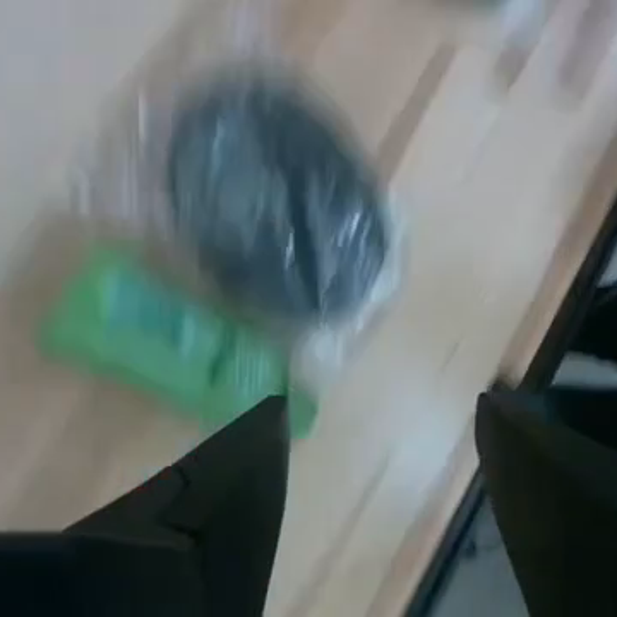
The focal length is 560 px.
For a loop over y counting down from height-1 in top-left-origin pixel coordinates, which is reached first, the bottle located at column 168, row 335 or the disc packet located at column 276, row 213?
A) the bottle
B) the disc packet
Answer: A)
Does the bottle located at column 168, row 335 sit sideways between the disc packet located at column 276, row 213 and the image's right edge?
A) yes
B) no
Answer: B)
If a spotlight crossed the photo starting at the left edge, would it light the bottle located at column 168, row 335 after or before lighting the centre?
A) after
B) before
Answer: B)
